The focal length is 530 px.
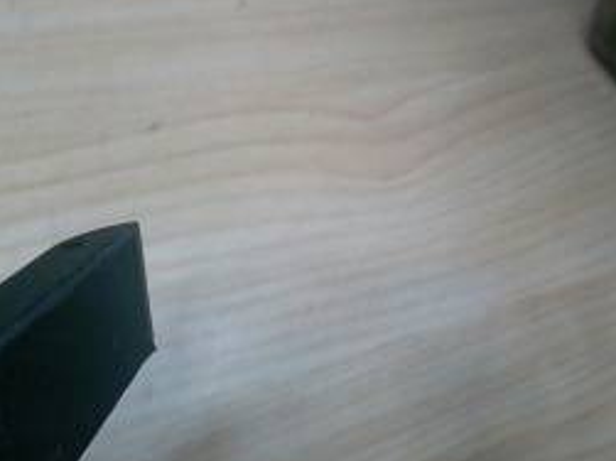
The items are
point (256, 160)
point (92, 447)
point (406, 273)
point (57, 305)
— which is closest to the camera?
point (57, 305)

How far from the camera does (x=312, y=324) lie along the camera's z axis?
0.13 metres

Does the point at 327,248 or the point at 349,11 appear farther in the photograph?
the point at 349,11

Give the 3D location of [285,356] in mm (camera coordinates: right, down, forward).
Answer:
(-5, 30, 128)

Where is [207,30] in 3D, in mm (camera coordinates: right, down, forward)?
(-36, -72, 196)

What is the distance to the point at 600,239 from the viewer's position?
0.15 metres

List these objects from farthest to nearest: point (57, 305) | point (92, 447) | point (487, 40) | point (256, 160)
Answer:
point (487, 40), point (256, 160), point (92, 447), point (57, 305)

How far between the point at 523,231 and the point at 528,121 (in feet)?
0.15

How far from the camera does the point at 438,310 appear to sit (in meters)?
0.14

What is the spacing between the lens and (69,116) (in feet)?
0.56

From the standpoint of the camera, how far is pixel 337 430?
0.12 m

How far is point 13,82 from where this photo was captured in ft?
0.58

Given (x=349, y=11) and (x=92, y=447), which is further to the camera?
(x=349, y=11)

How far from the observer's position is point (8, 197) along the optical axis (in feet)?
0.50

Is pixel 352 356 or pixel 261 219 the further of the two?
pixel 261 219

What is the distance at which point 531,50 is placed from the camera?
0.640 ft

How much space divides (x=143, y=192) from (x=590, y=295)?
126 millimetres

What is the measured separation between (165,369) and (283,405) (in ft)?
0.09

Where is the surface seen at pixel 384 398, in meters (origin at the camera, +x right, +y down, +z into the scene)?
(0.018, 0.039, 0.122)

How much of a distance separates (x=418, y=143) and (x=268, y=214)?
5.4cm

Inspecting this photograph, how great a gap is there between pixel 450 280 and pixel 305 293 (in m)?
0.04

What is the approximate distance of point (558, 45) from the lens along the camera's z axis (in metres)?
0.20
